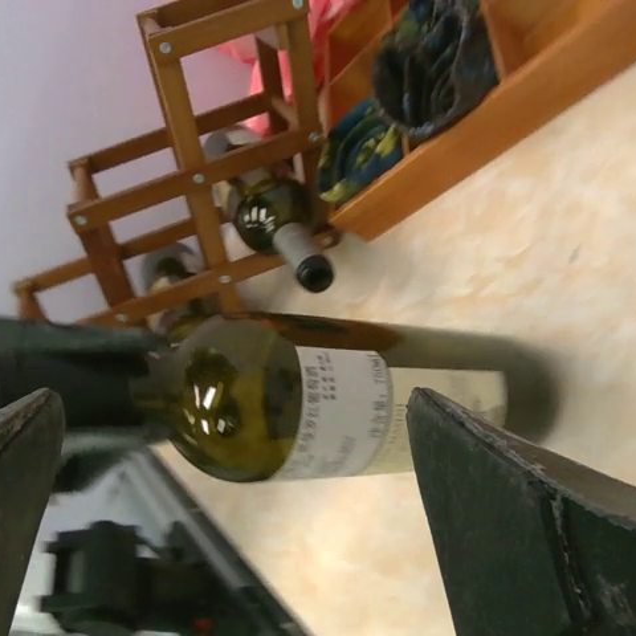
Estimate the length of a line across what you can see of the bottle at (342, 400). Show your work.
Physical span ≈ 6.6 cm
Edges: (338, 320), (347, 474)
Span in the image = √((347 − 338)² + (474 − 320)²) = 154 px
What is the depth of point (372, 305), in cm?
48.7
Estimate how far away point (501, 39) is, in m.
0.394
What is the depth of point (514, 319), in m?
0.366
